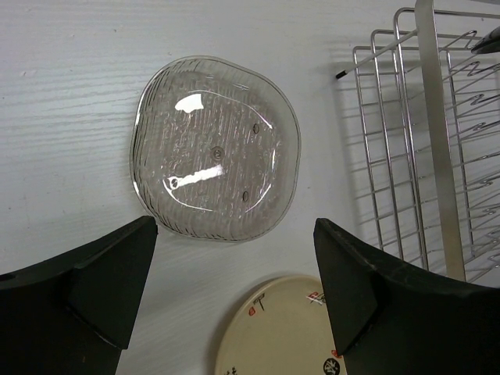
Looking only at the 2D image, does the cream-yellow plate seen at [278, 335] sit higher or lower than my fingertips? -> lower
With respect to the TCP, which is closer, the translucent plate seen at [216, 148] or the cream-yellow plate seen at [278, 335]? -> the translucent plate
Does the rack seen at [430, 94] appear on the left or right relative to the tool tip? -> right
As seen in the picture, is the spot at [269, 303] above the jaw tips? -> no
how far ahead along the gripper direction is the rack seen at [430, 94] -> 12.9 cm
